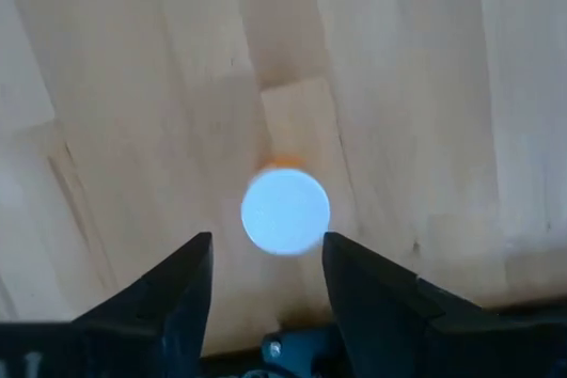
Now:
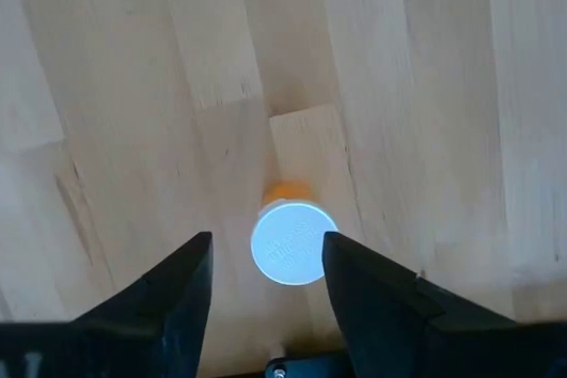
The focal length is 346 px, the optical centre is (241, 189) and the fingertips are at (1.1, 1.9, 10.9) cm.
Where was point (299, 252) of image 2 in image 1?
[292, 222]
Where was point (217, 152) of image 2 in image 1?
[209, 129]
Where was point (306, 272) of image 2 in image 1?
[299, 243]
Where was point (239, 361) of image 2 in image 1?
[235, 337]
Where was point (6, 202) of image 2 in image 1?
[3, 187]
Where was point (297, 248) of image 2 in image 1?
[289, 217]
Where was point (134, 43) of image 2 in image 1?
[122, 20]
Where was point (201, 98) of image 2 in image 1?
[191, 74]
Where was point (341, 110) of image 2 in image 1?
[331, 84]
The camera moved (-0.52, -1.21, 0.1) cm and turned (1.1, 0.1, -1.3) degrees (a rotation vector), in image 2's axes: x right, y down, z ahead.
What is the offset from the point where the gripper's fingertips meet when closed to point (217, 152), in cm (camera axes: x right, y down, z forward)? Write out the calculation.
Match in image 1: (209, 129)
Lens distortion: small
With the camera's turn undone = (209, 129) rotated by (-1.1, -0.1, 1.3) degrees = (210, 135)
Parallax in y = 135 - 152 = -17 px
Pixels from centre = 135 - 189 = -54 px
Depth = (focal length * move down - pixels from centre * move ahead) / parallax = (346 * (-1.21) - (-54) * 0.1) / (-17) = (-418.66 - (-5.4)) / (-17) = -413.26 / (-17) = 24.3 cm
Right of the camera = (x - centre x) * depth / focal length = (217 - 241) * 24.3 / 346 = -1.7 cm
Down from the camera = (y - centre y) * depth / focal length = (152 - 189) * 24.3 / 346 = -2.6 cm
Offset = (right, down, depth) - fingertips = (-1.7, -2.6, 24.3) - (1.1, 1.9, 10.9) = (-2.8, -4.5, 13.4) cm
Between the fingers? no
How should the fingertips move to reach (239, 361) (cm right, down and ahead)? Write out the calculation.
Match in image 1: (235, 337)
Lens distortion: small
With the camera's turn undone = (235, 337) rotated by (-1.1, -0.1, 1.3) degrees = (231, 345)
Parallax in y = 345 - 361 = -16 px
Pixels from centre = 345 - 189 = 156 px
Depth = (focal length * move down - pixels from centre * move ahead) / parallax = (346 * (-1.21) - 156 * 0.1) / (-16) = (-418.66 - 15.6) / (-16) = -434.26 / (-16) = 27.1 cm
Right of the camera: about -0.2 cm
Down from the camera: about 13.6 cm
Offset = (right, down, depth) - fingertips = (-0.2, 13.6, 27.1) - (1.1, 1.9, 10.9) = (-1.3, 11.7, 16.2) cm
Between the fingers? no
